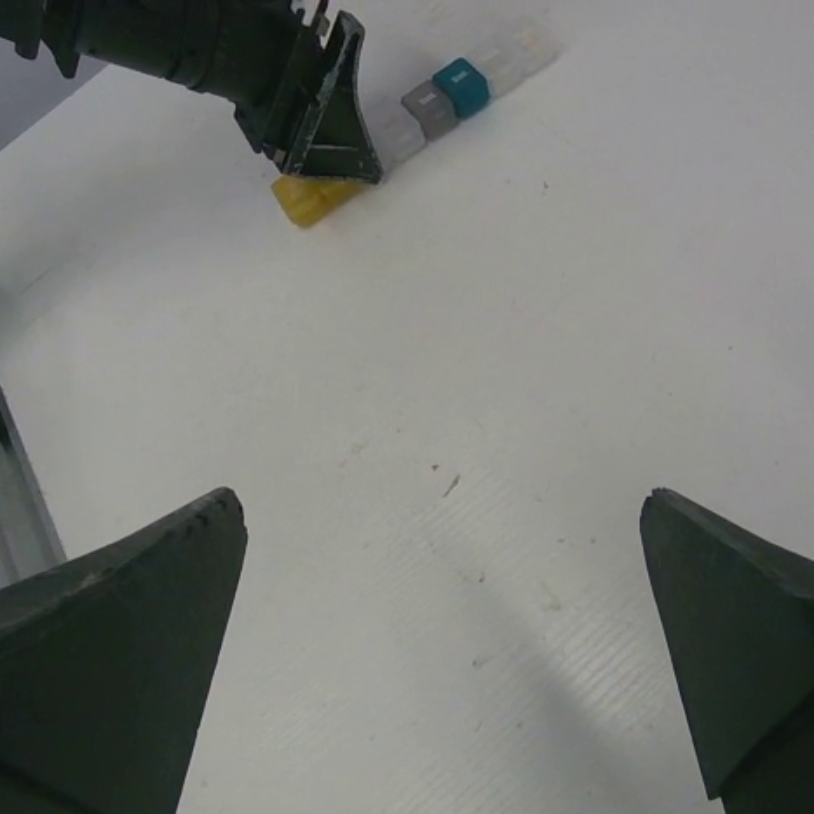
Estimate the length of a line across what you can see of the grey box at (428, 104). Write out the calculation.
True span ~ 3.8 cm
Endpoints: (416, 87), (447, 131)
Span in pixels = sqrt((447 - 416)**2 + (131 - 87)**2) = 54 px
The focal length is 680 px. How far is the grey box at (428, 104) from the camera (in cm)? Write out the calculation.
Depth = focal length * true span / span in pixels = 680 * 3.8 / 54 = 47.9 cm
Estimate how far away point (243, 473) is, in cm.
43.9
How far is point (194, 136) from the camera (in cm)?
59.5
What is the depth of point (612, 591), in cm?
34.4
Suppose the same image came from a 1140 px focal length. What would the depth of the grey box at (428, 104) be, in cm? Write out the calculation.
Depth = focal length * true span / span in pixels = 1140 * 3.8 / 54 = 80.2 cm
